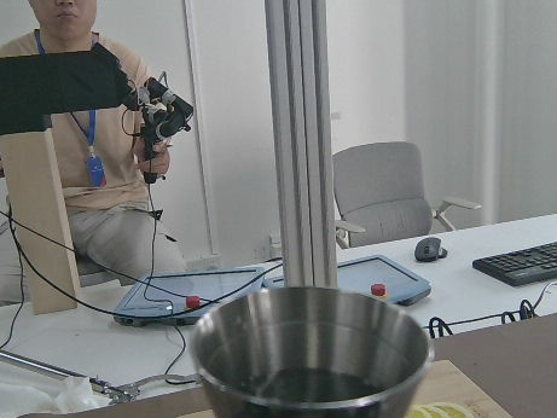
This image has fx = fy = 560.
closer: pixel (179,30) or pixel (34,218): pixel (34,218)
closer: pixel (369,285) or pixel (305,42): pixel (305,42)
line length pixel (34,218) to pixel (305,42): 0.81 metres
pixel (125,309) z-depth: 1.14 metres
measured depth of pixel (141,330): 1.10 metres
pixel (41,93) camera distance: 1.13 metres
